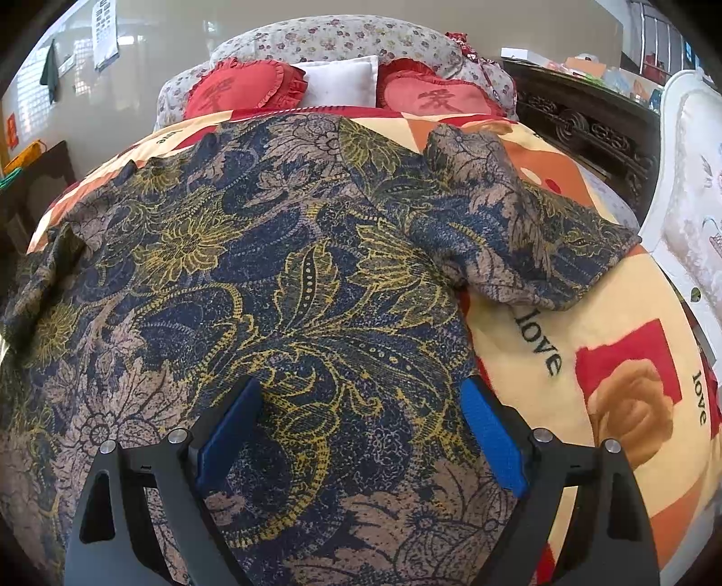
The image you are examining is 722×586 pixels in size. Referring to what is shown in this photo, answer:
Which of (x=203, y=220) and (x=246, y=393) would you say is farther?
(x=203, y=220)

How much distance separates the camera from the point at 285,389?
110 millimetres

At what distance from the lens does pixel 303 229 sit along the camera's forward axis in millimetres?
170

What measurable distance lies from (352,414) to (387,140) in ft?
0.732

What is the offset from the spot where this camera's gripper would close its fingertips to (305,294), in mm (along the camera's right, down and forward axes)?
(-31, -41, 13)

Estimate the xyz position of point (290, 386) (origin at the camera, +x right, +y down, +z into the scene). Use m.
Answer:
(-0.030, 0.036, 0.111)

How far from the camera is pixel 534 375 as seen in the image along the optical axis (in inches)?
5.15

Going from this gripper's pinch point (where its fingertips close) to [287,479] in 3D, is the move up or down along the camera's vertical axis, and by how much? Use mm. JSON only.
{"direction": "down", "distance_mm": 30}

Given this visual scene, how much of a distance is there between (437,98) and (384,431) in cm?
85.2

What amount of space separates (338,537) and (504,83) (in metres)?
1.209

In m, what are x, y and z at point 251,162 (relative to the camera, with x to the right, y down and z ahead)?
(-0.097, -0.122, 0.206)

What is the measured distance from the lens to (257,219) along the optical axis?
0.589ft

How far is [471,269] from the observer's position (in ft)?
0.422

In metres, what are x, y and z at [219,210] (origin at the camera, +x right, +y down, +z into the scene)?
(-0.112, -0.072, 0.189)

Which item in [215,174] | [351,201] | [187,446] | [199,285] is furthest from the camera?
[215,174]

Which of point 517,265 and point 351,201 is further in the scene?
point 351,201

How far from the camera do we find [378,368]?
0.118 m

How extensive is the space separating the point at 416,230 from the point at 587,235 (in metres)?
0.219

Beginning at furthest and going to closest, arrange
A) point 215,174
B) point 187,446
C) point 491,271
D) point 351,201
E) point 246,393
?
point 215,174 → point 351,201 → point 491,271 → point 246,393 → point 187,446

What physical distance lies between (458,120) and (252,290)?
1.635ft

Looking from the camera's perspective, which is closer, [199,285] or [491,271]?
[491,271]

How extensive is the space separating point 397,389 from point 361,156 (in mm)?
177

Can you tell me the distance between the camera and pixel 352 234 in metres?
0.164

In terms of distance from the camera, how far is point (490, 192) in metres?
0.145

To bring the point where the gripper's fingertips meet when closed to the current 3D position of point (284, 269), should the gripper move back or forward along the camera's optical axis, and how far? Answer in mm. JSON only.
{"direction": "forward", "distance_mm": 23}

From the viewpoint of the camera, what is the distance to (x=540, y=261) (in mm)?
147

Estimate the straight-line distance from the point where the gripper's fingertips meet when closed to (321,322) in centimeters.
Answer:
3.4
